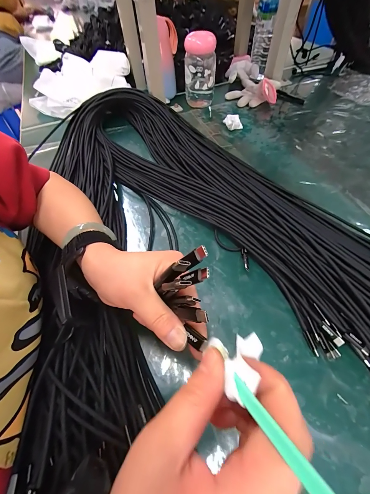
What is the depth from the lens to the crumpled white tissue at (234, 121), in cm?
49.1
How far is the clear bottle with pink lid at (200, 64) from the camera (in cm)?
50.9
